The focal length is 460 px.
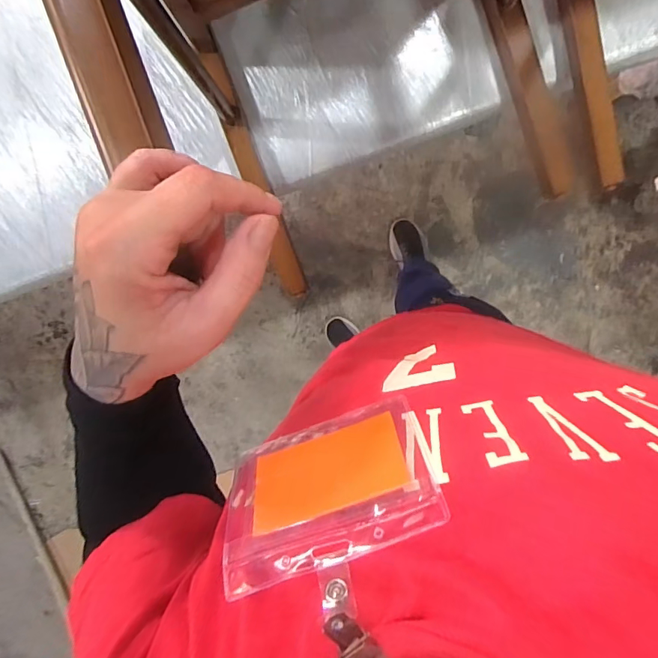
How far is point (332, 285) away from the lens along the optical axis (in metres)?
1.480

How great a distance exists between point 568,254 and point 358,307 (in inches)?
25.81

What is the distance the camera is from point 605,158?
2.222 ft

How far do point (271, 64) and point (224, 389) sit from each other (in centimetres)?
113.2

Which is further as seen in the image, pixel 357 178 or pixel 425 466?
pixel 357 178

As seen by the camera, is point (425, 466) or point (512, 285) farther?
point (512, 285)

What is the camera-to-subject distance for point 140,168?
0.224 metres

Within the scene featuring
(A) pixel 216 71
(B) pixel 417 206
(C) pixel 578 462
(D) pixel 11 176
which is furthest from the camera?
(B) pixel 417 206

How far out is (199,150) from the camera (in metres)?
0.711

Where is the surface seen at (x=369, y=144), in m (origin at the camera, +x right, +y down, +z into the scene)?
(0.062, -0.286, 0.717)

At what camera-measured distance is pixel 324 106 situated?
70.2cm

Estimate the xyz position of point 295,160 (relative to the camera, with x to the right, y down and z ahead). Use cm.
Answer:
(-5.2, -26.2, 71.8)

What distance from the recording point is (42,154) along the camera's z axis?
74.8 cm

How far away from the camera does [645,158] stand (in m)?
1.347

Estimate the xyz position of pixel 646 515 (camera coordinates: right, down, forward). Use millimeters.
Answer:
(116, 69, 170)

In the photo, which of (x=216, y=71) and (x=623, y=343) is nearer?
(x=216, y=71)

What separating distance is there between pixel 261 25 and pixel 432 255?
0.887 m

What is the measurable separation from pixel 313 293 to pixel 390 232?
0.304m

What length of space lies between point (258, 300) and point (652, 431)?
133.0cm

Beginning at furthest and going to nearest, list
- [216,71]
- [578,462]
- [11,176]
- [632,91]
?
[632,91] > [11,176] > [216,71] > [578,462]

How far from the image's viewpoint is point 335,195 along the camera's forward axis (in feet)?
4.609

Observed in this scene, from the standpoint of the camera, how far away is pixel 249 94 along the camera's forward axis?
701 mm
